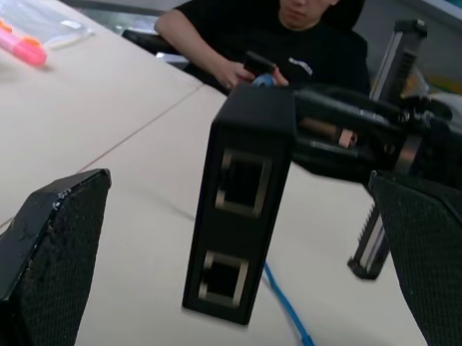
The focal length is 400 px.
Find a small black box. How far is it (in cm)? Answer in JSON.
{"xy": [250, 143], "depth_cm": 9.1}
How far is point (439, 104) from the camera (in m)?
0.152
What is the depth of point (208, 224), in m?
0.098
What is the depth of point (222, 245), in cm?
9.9
